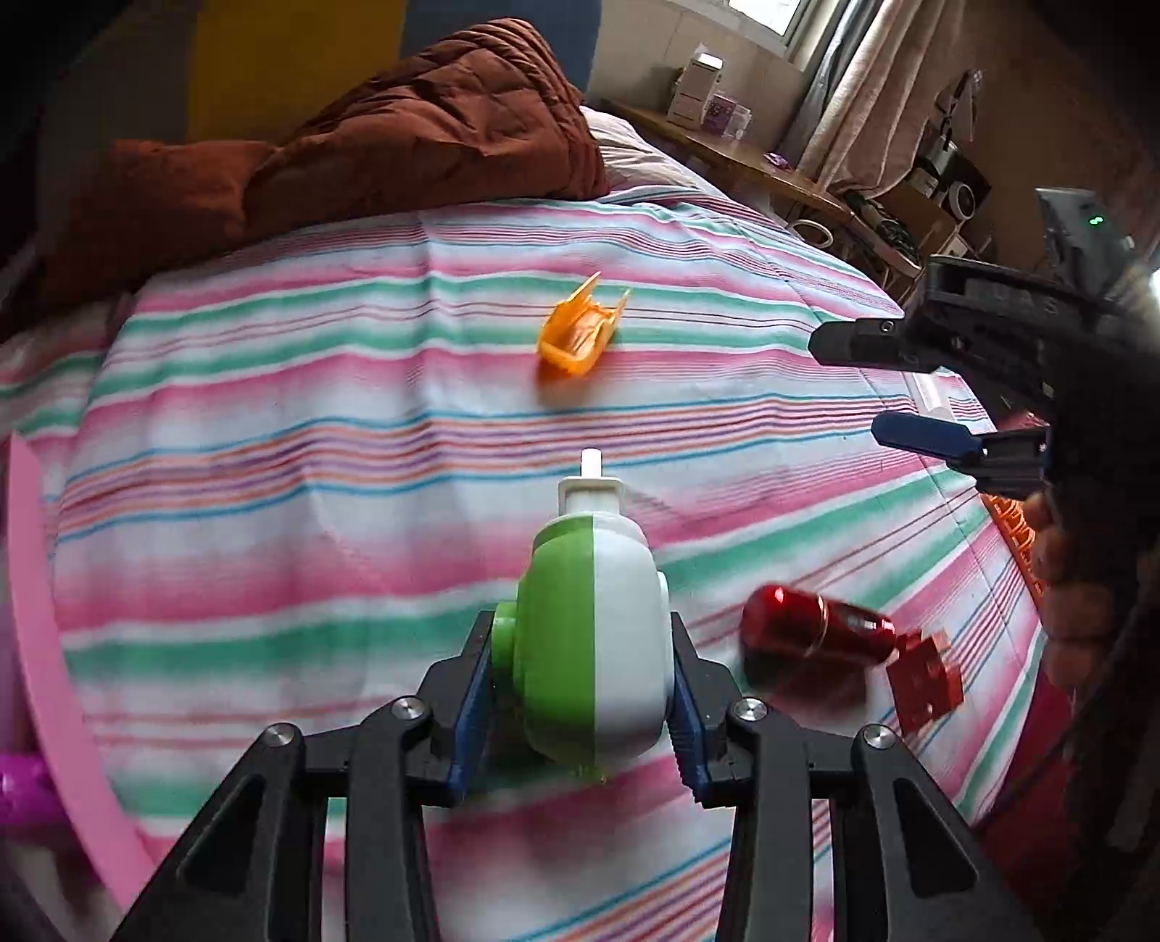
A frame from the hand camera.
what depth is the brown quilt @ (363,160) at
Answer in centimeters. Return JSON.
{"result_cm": 20.0}
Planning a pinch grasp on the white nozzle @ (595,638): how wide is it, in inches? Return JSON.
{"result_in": 1.7}
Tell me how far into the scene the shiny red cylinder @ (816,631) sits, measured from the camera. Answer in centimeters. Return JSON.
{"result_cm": 13.8}
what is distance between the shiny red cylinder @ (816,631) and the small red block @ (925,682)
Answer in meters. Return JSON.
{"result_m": 0.074}
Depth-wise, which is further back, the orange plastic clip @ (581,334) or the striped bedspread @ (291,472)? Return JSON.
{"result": "orange plastic clip"}
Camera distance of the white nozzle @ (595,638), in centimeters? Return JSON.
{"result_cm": 8.6}
